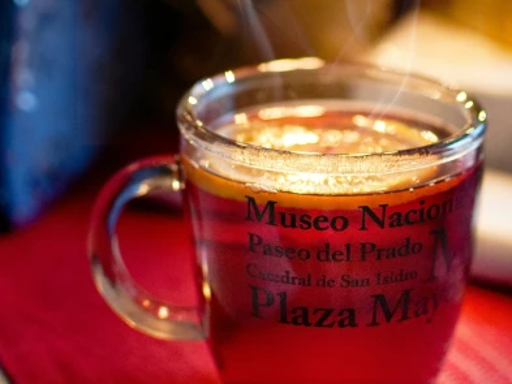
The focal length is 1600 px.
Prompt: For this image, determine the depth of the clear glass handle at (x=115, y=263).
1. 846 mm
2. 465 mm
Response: 2. 465 mm

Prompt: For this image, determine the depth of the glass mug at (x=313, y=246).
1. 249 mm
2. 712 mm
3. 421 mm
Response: 3. 421 mm

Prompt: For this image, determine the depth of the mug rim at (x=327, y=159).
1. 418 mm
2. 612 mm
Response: 1. 418 mm

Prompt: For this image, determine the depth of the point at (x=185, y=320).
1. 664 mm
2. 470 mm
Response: 2. 470 mm

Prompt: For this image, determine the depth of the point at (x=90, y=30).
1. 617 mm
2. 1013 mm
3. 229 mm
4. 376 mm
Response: 1. 617 mm

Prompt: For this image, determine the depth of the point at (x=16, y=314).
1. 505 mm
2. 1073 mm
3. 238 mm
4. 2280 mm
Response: 1. 505 mm

